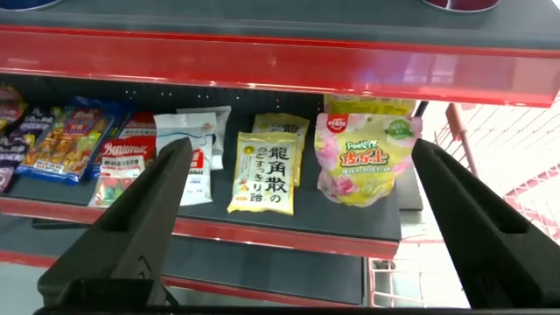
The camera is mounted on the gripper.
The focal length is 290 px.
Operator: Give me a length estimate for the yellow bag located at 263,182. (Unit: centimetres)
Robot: 17.3 cm.
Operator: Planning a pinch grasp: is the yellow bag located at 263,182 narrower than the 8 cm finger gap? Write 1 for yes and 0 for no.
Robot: 0
